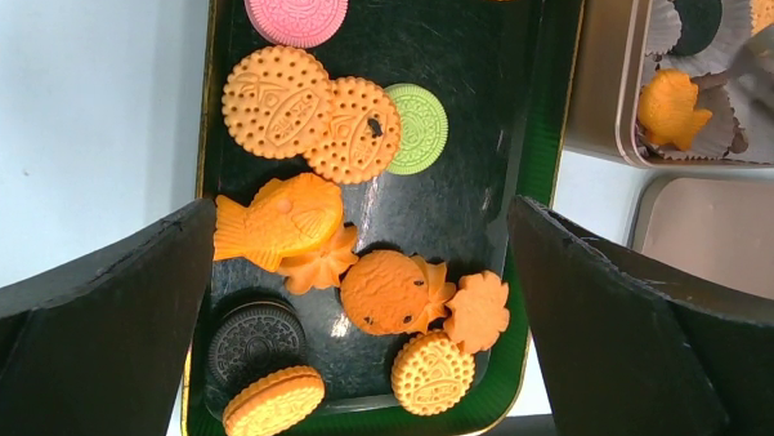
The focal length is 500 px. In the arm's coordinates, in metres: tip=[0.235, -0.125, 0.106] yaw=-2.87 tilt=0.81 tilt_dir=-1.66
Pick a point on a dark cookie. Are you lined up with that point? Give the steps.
Dark cookie: at (696, 13)
Going straight down, the gripper lands at: (294, 162)
Error right in the picture ≈ 0.238 m
Error up in the picture ≈ 0.076 m
Picture right, in the arm's axes = (cos(yaw), sin(yaw)) = (cos(-2.87), sin(-2.87)) = (-0.963, -0.268)
Picture up, in the arm's axes = (-sin(yaw), cos(yaw)) = (0.268, -0.963)
Move = error right × picture right + error up × picture up = 0.238 × (-0.963, -0.268) + 0.076 × (0.268, -0.963) = (-0.209, -0.137) m
New position = tip + move = (0.235, -0.125) + (-0.209, -0.137) = (0.026, -0.262) m
Length of the move = √((-0.209)² + (-0.137)²) = 0.250 m
Lined up (within 0.02 m)? 0.250 ≥ 0.02, so no
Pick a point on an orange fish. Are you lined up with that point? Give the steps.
Orange fish: at (274, 221)
Going straight down, the gripper lands at: (294, 162)
Error right in the picture ≈ -0.013 m
Error up in the picture ≈ -0.021 m
Picture right, in the arm's axes = (cos(yaw), sin(yaw)) = (cos(-2.87), sin(-2.87)) = (-0.963, -0.268)
Picture up, in the arm's axes = (-sin(yaw), cos(yaw)) = (0.268, -0.963)
Move = error right × picture right + error up × picture up = -0.013 × (-0.963, -0.268) + (-0.021) × (0.268, -0.963) = (0.007, 0.024) m
New position = tip + move = (0.235, -0.125) + (0.007, 0.024) = (0.242, -0.101) m
Length of the move = √(0.007² + 0.024²) = 0.025 m
Lined up (within 0.02 m)? 0.025 ≥ 0.02, so no
